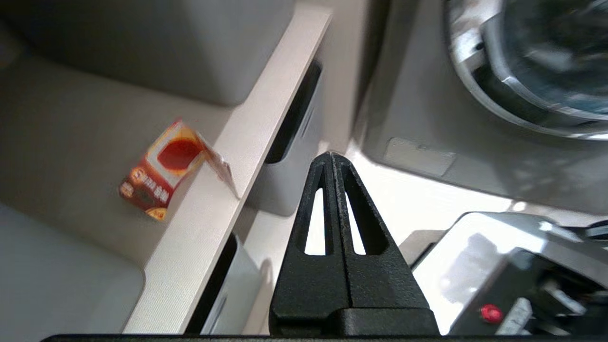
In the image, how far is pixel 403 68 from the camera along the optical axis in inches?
22.33

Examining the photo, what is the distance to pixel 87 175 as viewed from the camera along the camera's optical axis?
411 mm

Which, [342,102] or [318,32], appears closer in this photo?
[318,32]

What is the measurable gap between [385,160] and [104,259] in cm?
71.2

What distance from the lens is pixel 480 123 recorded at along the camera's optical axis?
0.612 meters

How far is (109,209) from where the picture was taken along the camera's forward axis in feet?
1.264

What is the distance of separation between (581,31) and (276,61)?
439mm

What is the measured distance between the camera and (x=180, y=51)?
0.336 metres

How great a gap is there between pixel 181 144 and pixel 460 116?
529mm

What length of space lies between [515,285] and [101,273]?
0.556 m

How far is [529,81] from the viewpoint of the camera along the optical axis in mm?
506

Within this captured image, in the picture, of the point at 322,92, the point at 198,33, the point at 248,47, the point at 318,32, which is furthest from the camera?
the point at 322,92

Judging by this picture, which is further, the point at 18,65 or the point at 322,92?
the point at 322,92

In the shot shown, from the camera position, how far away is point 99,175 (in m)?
0.410

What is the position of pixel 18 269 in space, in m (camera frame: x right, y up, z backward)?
(-0.162, -0.055, -0.177)

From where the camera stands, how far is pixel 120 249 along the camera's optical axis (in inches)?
14.16

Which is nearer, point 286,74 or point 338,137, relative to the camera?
point 286,74

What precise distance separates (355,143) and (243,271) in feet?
1.752

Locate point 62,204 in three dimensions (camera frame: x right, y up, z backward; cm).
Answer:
(-30.3, -3.9, -39.1)

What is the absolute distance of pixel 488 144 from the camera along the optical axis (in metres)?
0.656

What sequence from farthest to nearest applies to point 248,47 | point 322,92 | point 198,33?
point 322,92
point 248,47
point 198,33

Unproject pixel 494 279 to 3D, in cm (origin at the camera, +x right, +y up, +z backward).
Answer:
(30.8, -17.0, -49.3)

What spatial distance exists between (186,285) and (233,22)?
29.7 cm
